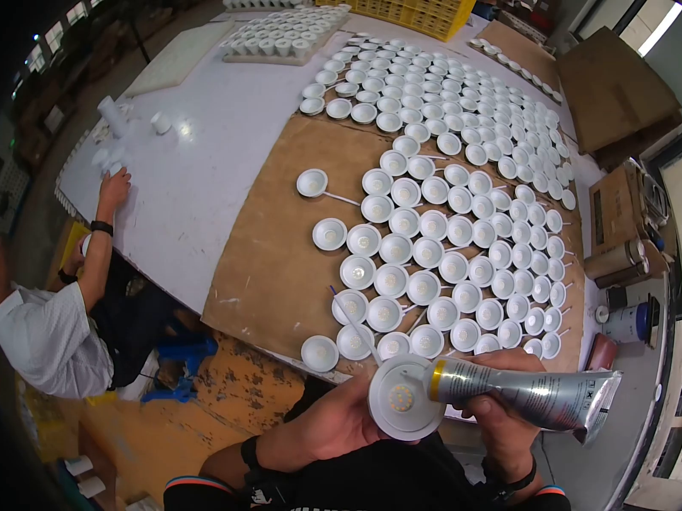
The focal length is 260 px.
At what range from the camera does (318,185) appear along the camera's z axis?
1.922ft

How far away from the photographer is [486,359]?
14.6 cm

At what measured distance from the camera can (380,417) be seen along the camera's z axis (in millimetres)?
166

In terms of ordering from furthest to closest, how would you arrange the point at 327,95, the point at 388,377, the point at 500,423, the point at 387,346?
the point at 327,95, the point at 387,346, the point at 388,377, the point at 500,423

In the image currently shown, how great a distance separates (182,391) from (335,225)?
1.13 meters

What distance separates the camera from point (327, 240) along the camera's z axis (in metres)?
0.56

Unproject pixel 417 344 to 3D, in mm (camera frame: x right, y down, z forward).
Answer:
(152, 182, 498)

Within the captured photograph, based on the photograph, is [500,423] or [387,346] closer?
[500,423]

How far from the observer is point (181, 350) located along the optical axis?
98.0cm

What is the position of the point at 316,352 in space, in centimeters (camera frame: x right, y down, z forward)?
(-5.1, 19.0, 49.1)

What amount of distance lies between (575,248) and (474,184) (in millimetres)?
448

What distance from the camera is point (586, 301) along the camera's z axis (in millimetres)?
561

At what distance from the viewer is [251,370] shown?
3.927 feet

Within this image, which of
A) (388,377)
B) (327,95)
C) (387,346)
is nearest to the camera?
(388,377)

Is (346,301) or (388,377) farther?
(346,301)

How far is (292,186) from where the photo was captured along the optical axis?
61.4 cm

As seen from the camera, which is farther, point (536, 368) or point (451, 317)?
point (451, 317)

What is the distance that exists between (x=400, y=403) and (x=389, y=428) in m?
0.03

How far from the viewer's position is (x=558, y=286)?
0.54m

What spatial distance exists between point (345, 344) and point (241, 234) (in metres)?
0.34

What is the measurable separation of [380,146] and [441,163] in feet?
0.59

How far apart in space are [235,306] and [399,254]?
374 millimetres

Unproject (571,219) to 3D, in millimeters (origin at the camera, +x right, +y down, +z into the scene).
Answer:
(793, -130, 640)
